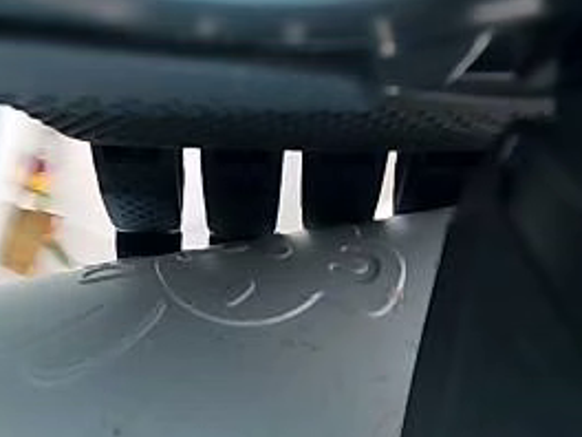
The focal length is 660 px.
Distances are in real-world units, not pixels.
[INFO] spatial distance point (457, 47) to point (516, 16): 0.5 centimetres
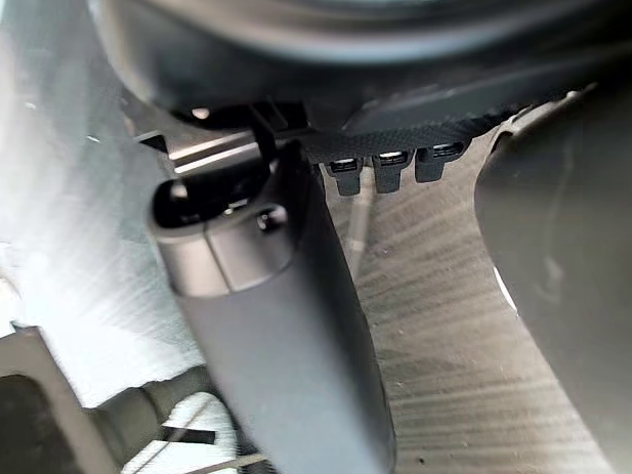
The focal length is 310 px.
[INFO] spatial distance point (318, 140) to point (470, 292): 57.7 centimetres
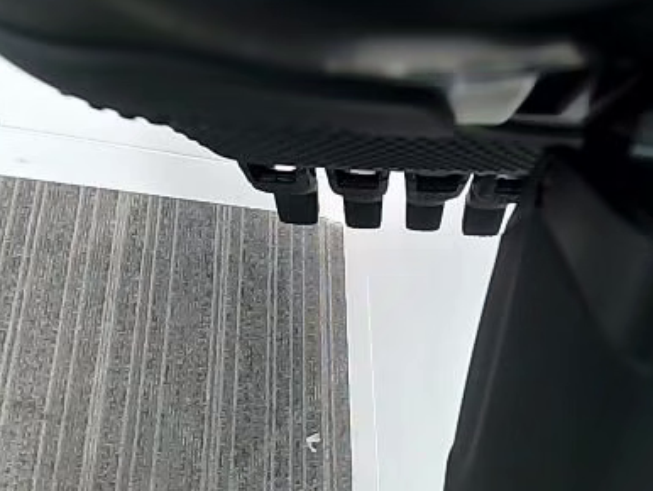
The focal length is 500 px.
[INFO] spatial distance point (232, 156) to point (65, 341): 57.1 centimetres
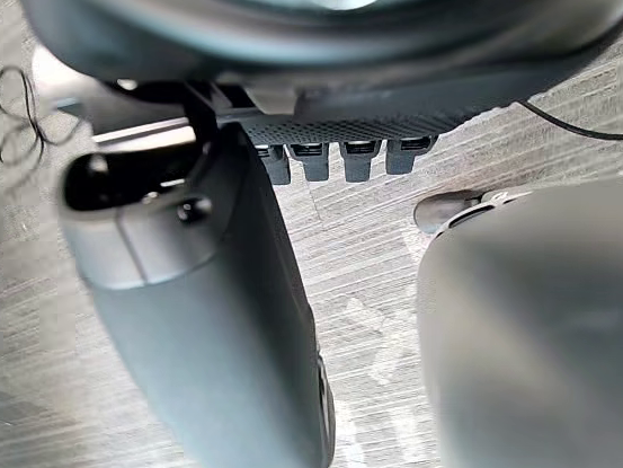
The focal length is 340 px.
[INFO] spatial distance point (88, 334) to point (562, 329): 105.8 centimetres
